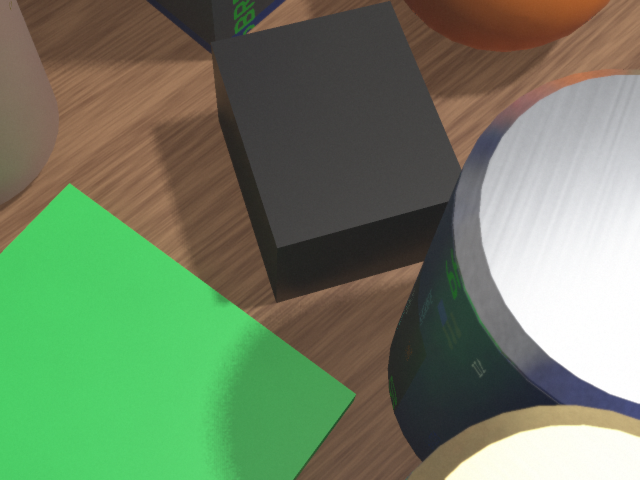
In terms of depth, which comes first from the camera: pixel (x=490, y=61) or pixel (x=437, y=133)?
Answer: pixel (x=437, y=133)
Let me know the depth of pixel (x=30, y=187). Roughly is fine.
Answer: around 11 inches
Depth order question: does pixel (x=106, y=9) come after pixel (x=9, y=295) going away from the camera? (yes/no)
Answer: yes
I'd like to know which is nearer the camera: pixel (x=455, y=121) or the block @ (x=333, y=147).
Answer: the block @ (x=333, y=147)
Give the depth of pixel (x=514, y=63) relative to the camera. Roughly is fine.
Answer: around 12 inches
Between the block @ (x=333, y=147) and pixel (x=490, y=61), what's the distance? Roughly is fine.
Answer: around 4 inches
